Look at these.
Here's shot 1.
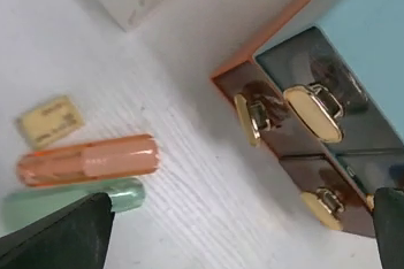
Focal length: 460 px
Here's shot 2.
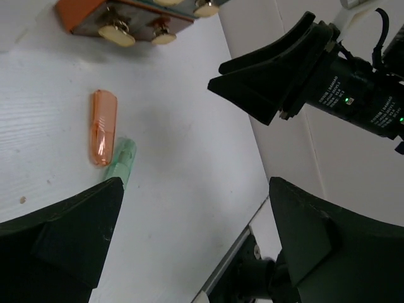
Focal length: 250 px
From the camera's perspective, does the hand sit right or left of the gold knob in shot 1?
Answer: left
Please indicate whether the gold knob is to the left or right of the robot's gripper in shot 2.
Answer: left
